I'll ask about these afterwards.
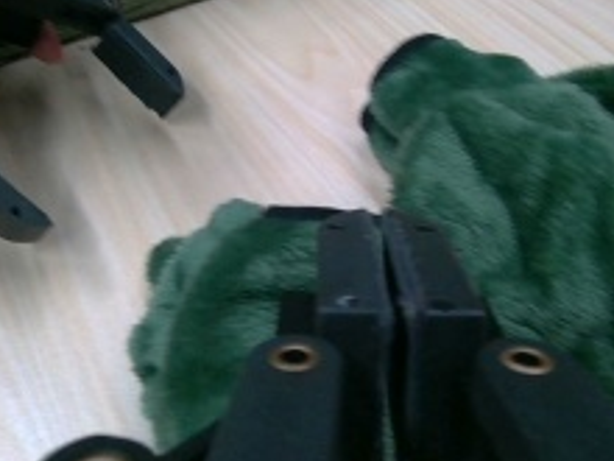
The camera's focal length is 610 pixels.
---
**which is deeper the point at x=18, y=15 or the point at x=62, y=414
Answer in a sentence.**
The more distant is the point at x=18, y=15.

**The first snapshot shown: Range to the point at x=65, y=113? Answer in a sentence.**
It's roughly 0.284 meters from the lens.

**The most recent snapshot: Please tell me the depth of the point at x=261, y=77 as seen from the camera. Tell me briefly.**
Roughly 0.291 meters.

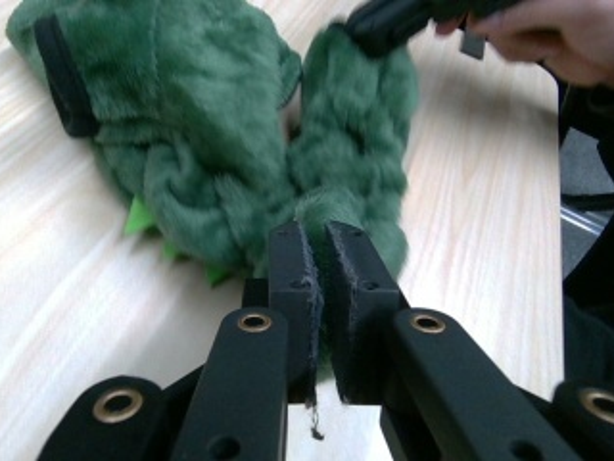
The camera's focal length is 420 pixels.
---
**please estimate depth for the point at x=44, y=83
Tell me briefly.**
Depth: 0.226 meters.

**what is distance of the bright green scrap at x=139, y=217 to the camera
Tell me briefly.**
Depth: 0.187 meters.

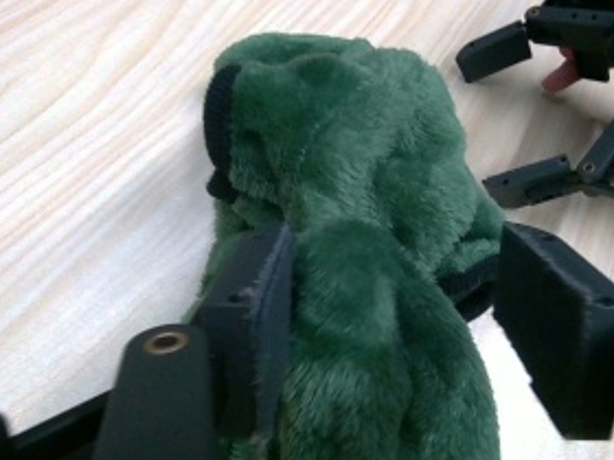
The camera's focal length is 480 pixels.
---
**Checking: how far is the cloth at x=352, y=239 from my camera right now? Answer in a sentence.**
Its depth is about 0.113 meters.

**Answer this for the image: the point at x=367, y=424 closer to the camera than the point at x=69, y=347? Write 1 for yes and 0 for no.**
1

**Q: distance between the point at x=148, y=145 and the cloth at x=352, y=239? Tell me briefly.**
About 0.147 meters apart.

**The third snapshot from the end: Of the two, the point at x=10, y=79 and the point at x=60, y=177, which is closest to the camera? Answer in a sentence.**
That would be the point at x=60, y=177.

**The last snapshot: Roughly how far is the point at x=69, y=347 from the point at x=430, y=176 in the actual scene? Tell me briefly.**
Straight line: 0.141 meters.

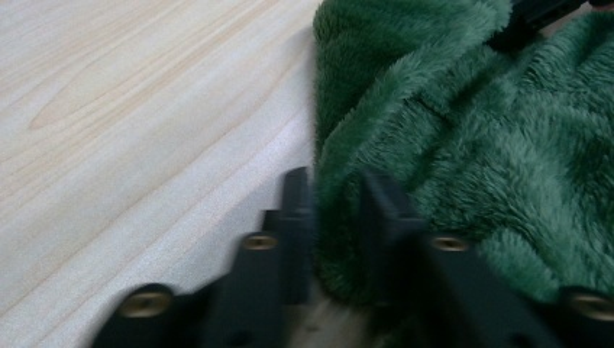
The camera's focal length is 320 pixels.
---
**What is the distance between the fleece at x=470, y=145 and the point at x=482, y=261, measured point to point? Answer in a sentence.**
That's roughly 0.041 meters.

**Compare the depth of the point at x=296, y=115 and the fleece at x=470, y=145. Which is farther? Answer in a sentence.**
The more distant is the point at x=296, y=115.

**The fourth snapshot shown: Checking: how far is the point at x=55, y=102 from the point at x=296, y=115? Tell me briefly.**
approx 0.095 meters

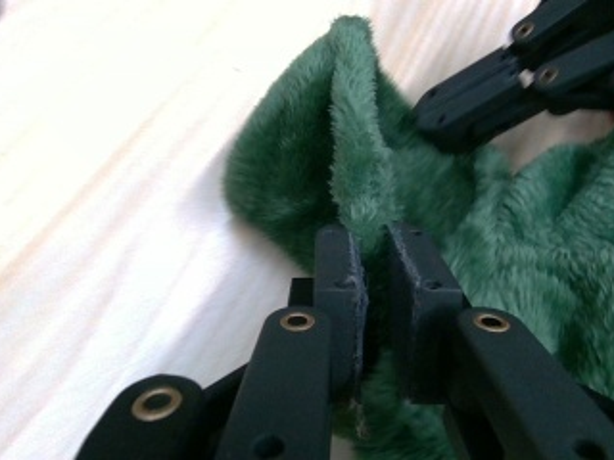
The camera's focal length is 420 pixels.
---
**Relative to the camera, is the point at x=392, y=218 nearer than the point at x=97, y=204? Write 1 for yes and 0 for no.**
1

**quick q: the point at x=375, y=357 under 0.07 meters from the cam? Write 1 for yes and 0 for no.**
0

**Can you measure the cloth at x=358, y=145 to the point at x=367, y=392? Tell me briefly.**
0.056 meters

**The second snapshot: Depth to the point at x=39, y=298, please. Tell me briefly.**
Maybe 0.163 meters.

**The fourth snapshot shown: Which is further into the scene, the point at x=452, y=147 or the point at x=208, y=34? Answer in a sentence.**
The point at x=208, y=34 is further away.

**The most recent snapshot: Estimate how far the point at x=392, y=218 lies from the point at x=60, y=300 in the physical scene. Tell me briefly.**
0.115 meters or so.

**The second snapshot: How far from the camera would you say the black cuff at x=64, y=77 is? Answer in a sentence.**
The camera is 0.157 meters from the black cuff at x=64, y=77.

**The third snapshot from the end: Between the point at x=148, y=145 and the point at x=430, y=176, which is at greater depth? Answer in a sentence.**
I think the point at x=148, y=145.

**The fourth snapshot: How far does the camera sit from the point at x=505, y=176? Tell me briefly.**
About 0.086 meters from the camera.

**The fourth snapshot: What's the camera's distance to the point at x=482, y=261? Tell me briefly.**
About 0.063 meters from the camera.

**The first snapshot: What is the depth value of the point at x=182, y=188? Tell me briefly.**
Looks like 0.248 meters.

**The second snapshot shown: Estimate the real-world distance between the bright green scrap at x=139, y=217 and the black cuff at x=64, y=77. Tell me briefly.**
About 0.065 meters apart.

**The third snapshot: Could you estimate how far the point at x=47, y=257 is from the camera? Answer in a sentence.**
The camera is 0.194 meters from the point at x=47, y=257.

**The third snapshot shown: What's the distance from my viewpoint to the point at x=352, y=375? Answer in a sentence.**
The depth is 0.091 meters.

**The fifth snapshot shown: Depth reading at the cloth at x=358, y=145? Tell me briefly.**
Roughly 0.099 meters.

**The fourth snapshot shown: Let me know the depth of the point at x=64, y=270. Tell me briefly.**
Maybe 0.099 meters.

